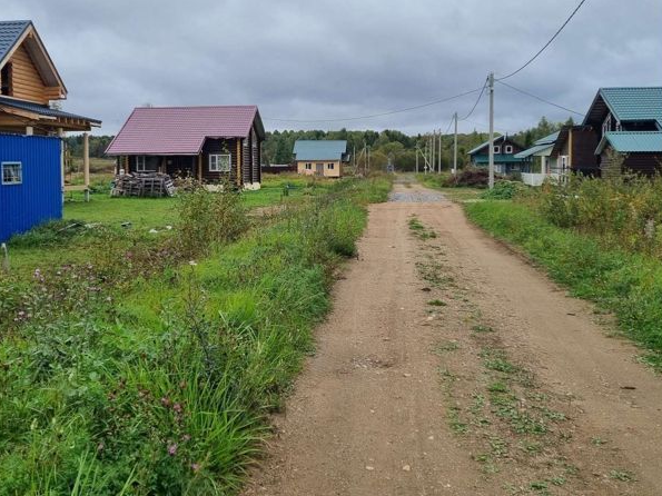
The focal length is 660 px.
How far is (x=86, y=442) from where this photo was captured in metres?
3.22

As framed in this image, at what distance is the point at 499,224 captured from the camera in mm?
17704

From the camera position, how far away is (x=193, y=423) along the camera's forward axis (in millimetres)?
3755

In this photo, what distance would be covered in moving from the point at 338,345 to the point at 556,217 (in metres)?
10.4

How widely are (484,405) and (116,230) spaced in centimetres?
1232

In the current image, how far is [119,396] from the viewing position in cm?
358

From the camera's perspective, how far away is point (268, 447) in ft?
13.6

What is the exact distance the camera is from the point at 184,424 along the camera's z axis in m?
3.62

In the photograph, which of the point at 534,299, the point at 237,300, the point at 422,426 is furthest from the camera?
the point at 534,299

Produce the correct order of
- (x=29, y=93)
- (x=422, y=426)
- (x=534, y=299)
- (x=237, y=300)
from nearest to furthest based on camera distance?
(x=422, y=426)
(x=237, y=300)
(x=534, y=299)
(x=29, y=93)

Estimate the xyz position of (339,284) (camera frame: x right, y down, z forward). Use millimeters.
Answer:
(120, 510, 9514)

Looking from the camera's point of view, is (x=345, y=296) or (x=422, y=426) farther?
(x=345, y=296)

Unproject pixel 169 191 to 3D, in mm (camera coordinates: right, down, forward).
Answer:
(-7869, -2740, 31792)

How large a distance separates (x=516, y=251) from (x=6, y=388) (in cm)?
1102

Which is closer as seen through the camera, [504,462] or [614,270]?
[504,462]

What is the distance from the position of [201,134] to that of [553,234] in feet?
96.3

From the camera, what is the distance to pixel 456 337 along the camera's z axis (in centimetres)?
674

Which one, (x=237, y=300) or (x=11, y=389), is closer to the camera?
(x=11, y=389)

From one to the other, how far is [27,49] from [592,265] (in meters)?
20.2

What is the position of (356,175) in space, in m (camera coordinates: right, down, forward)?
(2.43, -7.04, 63.60)

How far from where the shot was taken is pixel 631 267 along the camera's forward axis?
9180 millimetres

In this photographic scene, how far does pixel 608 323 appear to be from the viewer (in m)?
7.44

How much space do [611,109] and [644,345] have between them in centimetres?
3386
